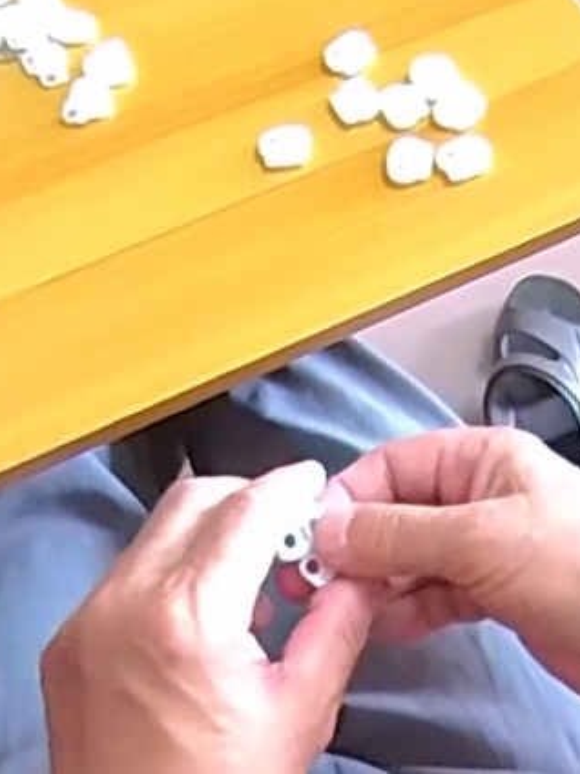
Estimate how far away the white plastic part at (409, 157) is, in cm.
48.2
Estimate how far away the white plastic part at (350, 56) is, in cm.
50.8
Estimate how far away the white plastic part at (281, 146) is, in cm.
48.5
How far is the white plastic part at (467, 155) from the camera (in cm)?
48.0
